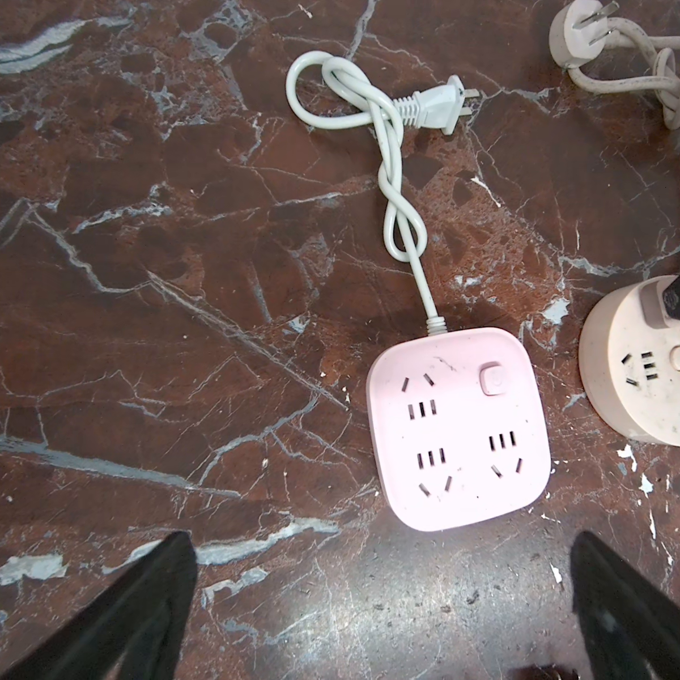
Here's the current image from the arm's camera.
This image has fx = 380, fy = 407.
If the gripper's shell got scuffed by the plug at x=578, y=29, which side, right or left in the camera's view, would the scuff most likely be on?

right

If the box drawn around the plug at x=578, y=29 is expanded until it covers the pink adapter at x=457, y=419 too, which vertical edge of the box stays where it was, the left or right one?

right

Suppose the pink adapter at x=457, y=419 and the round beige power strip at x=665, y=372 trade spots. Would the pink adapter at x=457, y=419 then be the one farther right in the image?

yes

